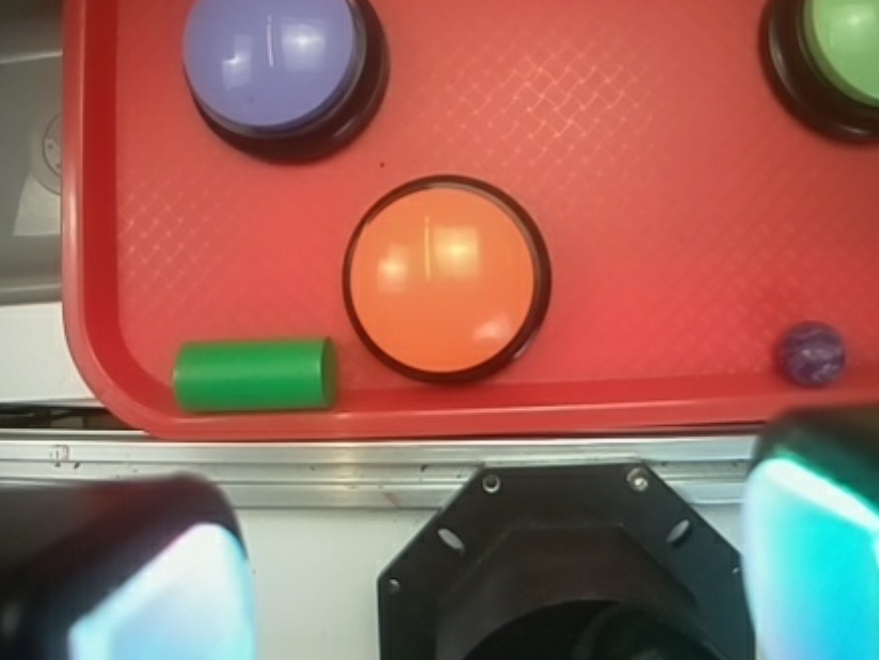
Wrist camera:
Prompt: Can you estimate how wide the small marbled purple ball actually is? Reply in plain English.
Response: Maybe 2.7 cm.

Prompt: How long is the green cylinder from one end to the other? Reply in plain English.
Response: 6.5 cm end to end.

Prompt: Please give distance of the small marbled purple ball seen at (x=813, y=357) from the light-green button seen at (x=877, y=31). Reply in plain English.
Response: Straight line: 13.5 cm.

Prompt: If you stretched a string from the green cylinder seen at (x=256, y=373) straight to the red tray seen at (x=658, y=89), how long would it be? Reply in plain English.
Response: My estimate is 21.0 cm.

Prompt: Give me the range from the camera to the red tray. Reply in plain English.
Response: About 29.3 cm.

